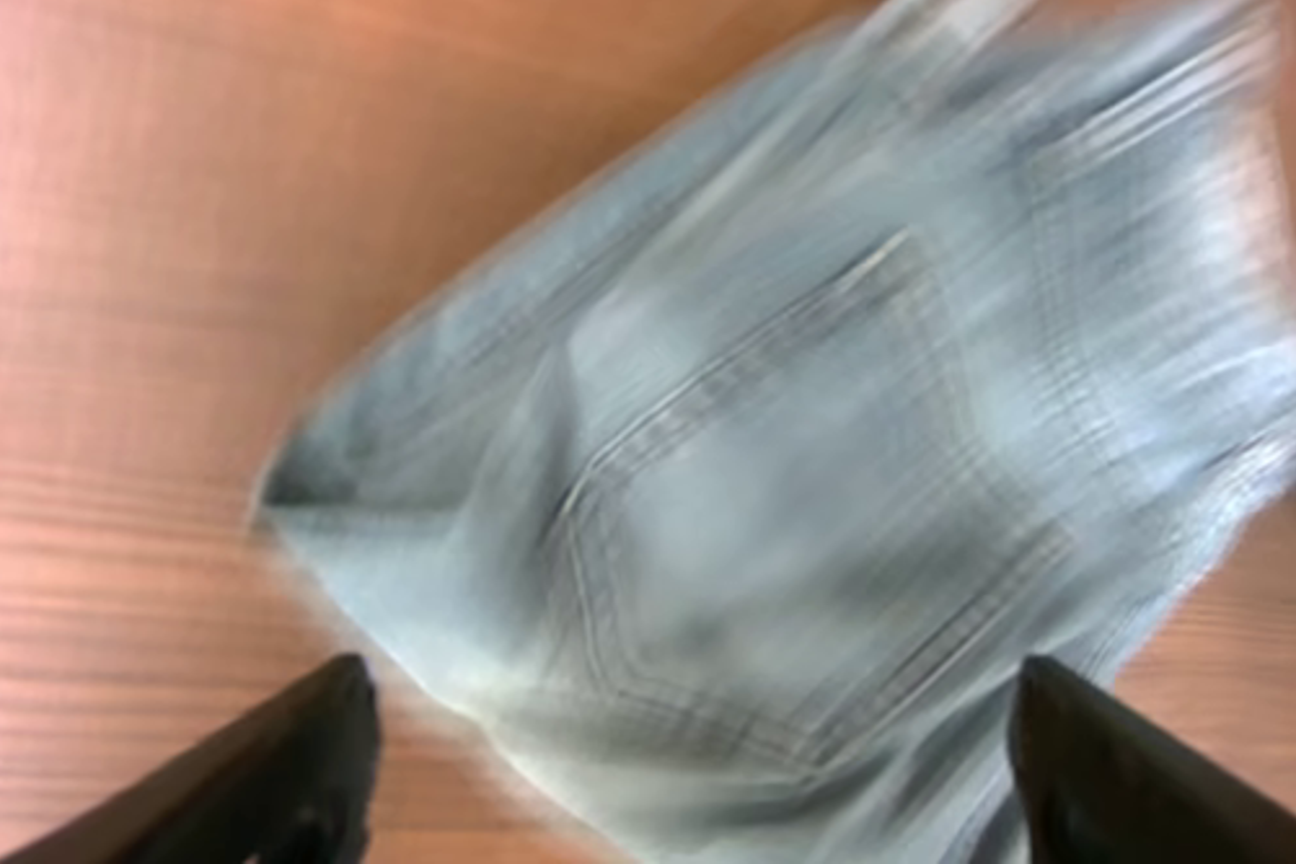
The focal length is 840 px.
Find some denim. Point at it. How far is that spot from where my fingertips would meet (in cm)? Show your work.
Where the fingertips would meet: at (694, 698), depth ≈ 9.5 cm
Denim: at (842, 422), depth ≈ 26.4 cm
Ahead = object depth - fingertip depth = 26.4 - 9.5 = 16.9 cm
Right of the fingertips ≈ 4.4 cm
Down from the fingertips ≈ -2.7 cm
Total distance = √(ahead² + right² + down²) = √(16.9² + 4.4² + (-2.7)²) = 17.7 cm
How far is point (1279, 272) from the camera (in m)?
0.316
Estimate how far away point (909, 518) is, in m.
0.277
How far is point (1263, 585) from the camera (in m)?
0.341
